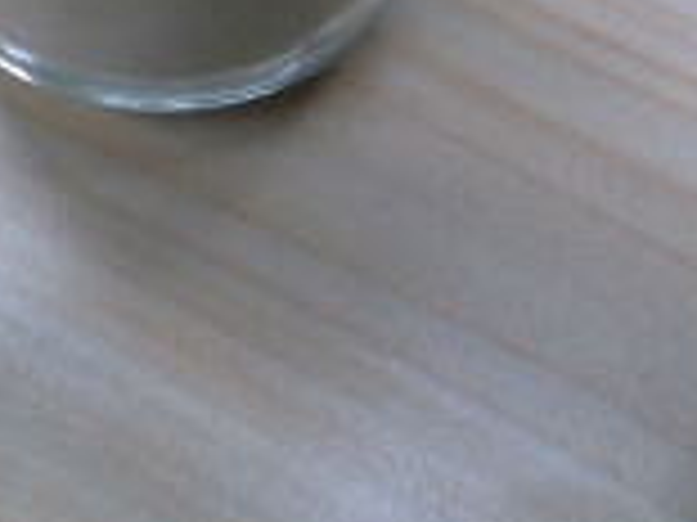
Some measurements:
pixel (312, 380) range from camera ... 12.4 centimeters
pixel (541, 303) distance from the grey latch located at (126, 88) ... Not visible
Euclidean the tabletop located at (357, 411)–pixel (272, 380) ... 1.1 centimeters
